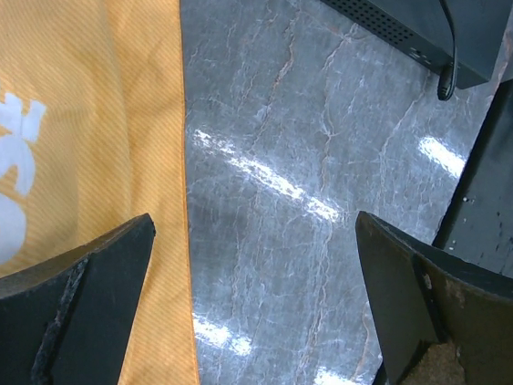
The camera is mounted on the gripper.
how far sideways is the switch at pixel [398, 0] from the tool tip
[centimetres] 9.6 centimeters right
